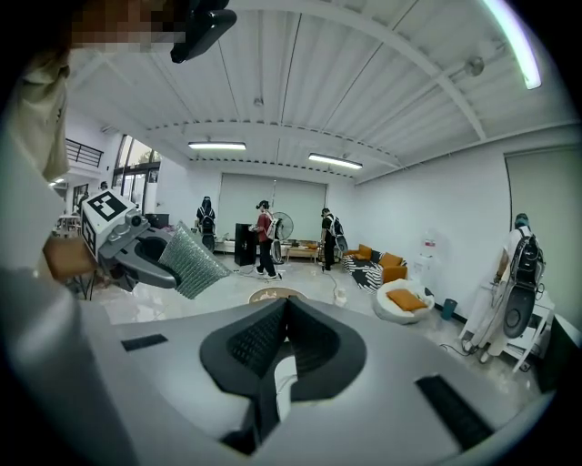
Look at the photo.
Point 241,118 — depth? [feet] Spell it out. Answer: six feet
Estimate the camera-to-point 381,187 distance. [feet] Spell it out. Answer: ten feet
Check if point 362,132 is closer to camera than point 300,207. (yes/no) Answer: yes
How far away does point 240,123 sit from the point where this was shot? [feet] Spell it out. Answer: seven feet
